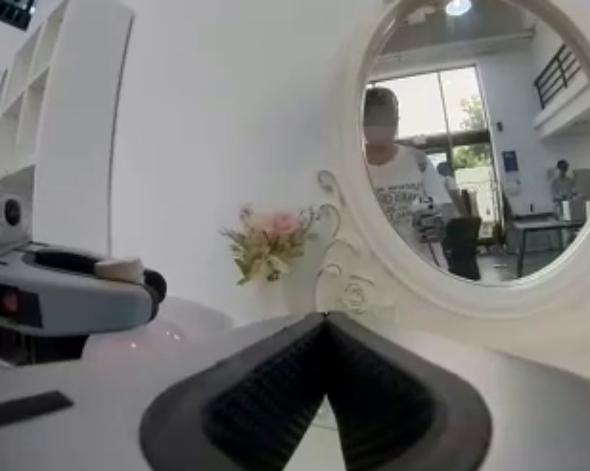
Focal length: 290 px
Operator: Depth to the surface at (96, 133), please. In centimeters, please. Just the number.
Robot: 84.9
Operator: What's the depth of the surface at (424, 326) in this frame in centimeters? Just the number.
Robot: 46.9
Operator: Give the depth of the surface at (521, 324) relative to the camera. In centimeters, please. Just the number.
Robot: 39.0
Operator: what is distance of the surface at (567, 198) to the camera
In centimeters, please. Just the number.
Robot: 37.4
Operator: the camera and the surface at (391, 113) more than 25 cm apart? Answer yes or no.
Robot: Yes
Operator: Tell me how far into the scene the surface at (571, 152) sits, measured from the camera. In centimeters, please. Just the number.
Robot: 36.1
Operator: What's the distance from my viewpoint to the surface at (527, 263) in centimeters? Just the number.
Robot: 41.0
